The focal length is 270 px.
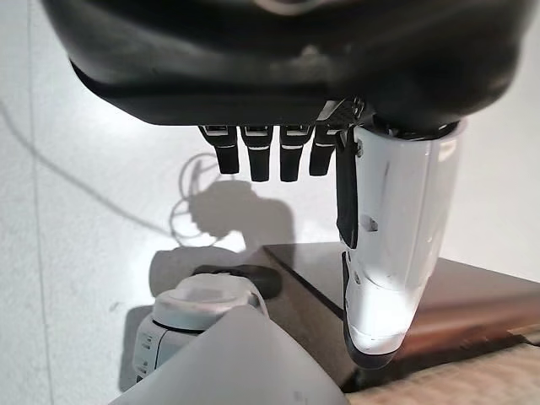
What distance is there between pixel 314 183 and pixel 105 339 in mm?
492

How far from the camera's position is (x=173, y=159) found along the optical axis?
0.540m

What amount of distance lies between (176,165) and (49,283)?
0.296 meters

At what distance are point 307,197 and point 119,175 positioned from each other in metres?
0.373

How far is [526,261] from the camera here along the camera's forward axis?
0.683 metres

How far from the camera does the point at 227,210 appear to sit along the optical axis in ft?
1.823

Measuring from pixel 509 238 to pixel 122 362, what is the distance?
891 millimetres

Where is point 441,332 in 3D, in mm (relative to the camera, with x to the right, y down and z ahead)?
(152, 126, 254)

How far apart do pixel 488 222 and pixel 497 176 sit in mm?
117

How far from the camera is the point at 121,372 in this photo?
486 mm

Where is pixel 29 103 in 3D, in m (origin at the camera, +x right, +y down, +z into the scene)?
(-0.441, -0.167, 0.485)

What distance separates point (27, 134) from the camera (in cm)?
48.0

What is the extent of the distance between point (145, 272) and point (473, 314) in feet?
1.645

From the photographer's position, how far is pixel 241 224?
22.03 inches

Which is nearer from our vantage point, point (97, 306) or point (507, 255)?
point (97, 306)

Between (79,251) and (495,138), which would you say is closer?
(79,251)

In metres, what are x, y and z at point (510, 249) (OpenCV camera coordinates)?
(0.575, 0.128, 0.675)

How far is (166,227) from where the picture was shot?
20.68 inches

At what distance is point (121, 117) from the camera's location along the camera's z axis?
0.523m

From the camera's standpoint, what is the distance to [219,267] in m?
0.540

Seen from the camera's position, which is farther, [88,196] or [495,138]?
[495,138]
